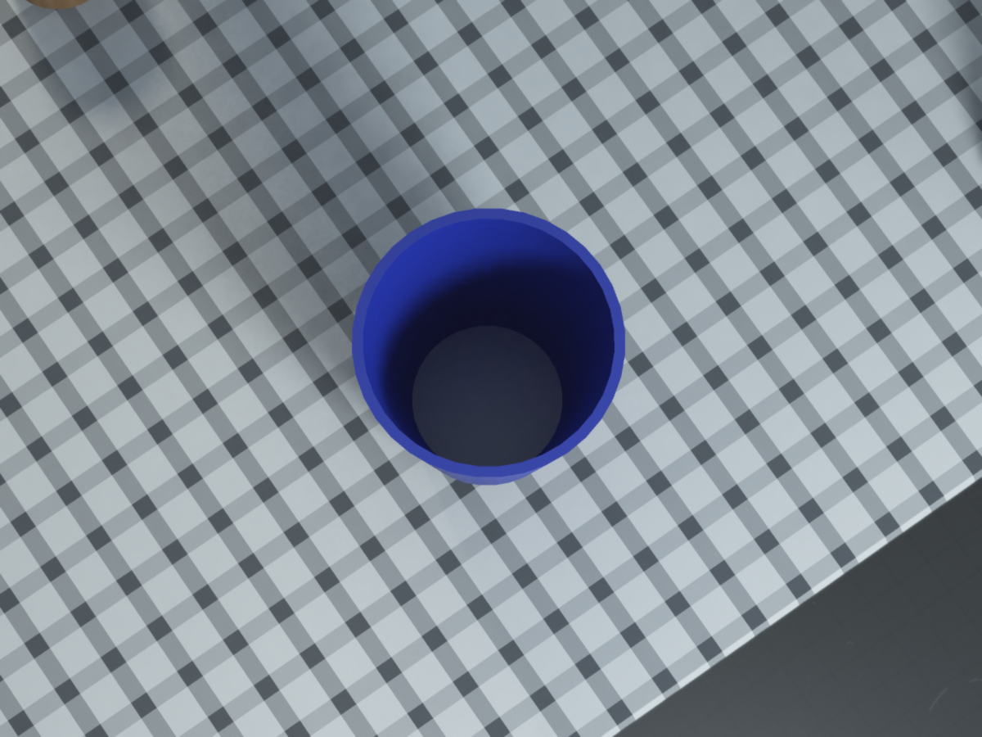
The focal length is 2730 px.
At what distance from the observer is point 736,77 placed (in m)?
0.867

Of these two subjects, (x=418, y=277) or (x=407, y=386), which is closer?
(x=418, y=277)

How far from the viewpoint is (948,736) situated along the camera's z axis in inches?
67.42

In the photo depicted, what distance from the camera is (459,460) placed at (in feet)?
2.762

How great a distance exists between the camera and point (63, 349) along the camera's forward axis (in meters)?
0.851

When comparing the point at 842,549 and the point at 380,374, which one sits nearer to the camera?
the point at 380,374

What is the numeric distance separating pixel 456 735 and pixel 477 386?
10.7cm

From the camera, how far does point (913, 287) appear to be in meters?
0.856

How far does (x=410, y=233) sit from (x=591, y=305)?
0.186 ft

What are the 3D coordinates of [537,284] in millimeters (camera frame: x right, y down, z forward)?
(14, -25, 797)

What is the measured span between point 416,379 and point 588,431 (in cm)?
11.5

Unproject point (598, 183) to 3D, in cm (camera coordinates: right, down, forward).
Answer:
(3.4, -5.8, 86.1)

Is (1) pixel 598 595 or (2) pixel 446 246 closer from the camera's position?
(2) pixel 446 246

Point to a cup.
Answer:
(488,344)

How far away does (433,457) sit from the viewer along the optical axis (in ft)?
2.434

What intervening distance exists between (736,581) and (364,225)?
161mm

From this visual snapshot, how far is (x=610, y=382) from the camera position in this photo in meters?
0.746

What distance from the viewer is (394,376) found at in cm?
80.8
